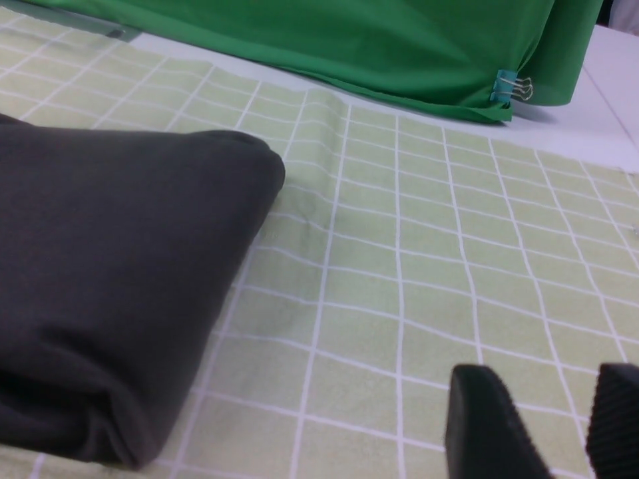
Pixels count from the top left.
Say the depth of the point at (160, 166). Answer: Close to 35.7 centimeters.
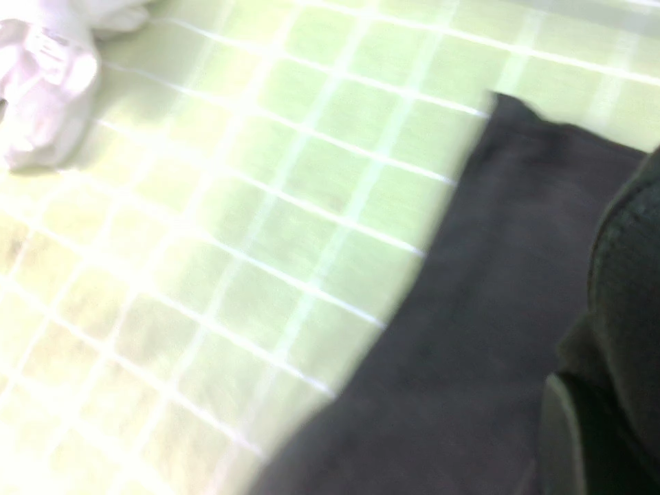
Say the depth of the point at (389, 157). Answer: Close to 33.5 centimeters.
